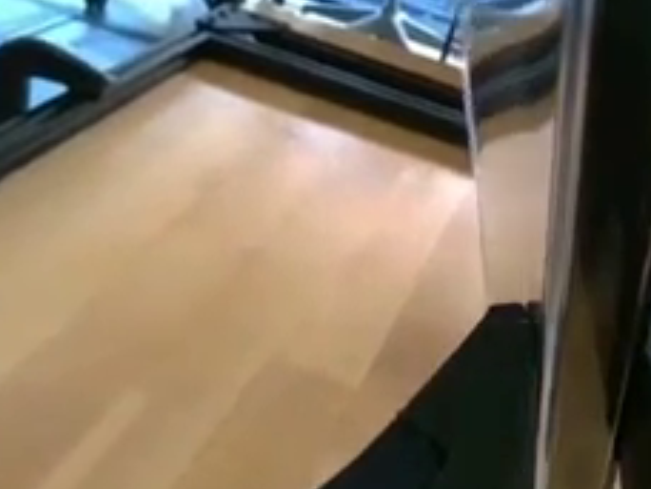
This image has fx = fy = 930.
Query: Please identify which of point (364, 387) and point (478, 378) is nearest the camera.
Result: The closer one is point (478, 378).
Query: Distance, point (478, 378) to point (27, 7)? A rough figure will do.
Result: Approximately 336 centimeters.
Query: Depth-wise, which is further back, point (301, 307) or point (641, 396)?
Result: Point (301, 307).
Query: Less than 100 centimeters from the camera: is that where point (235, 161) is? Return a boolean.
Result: true
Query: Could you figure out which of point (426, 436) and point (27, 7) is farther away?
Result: That would be point (27, 7).
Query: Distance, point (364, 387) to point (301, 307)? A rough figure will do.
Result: Roughly 7 centimeters.
